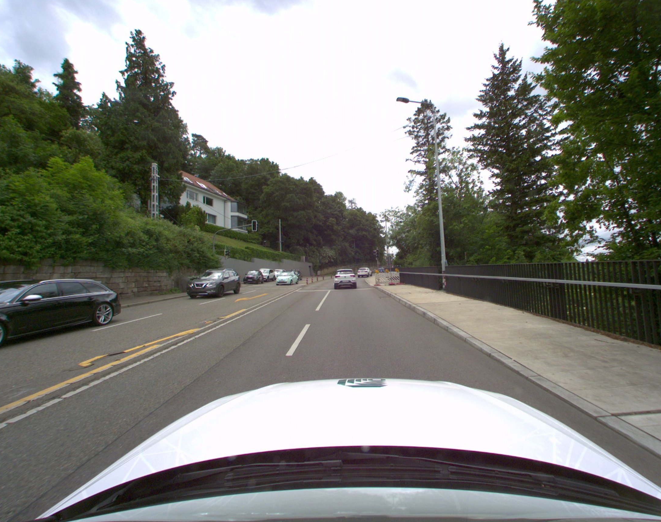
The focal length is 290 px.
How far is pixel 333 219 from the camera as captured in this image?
75.4m

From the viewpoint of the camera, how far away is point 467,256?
20.0 meters

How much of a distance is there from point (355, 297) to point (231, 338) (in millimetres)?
9215

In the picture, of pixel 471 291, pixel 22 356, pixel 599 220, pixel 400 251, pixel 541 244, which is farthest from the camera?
pixel 400 251

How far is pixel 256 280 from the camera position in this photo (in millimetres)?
34331

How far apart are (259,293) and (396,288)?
943 centimetres

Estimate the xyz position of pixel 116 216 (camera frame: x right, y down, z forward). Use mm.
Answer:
(-11433, -2332, 17059)

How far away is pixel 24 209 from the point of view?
38.8ft

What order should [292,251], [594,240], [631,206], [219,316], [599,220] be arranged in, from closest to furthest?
[631,206] → [599,220] → [594,240] → [219,316] → [292,251]

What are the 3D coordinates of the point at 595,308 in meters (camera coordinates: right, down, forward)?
(6.55, 1.17, 6.67)

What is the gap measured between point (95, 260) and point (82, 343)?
928 centimetres

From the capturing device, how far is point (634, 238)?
5.87 meters

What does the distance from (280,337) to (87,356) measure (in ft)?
11.7

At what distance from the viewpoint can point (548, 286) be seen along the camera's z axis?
6844mm

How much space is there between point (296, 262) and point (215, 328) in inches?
1949

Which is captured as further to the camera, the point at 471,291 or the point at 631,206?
the point at 471,291

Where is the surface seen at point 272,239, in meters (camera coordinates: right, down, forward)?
(-12.65, -4.67, 67.75)

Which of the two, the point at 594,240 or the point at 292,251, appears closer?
the point at 594,240

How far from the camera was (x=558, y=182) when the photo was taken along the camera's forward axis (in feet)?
26.8

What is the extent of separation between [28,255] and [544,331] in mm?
16548

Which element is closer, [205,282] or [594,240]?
[594,240]

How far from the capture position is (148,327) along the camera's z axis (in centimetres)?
900

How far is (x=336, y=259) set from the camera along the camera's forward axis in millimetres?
72231
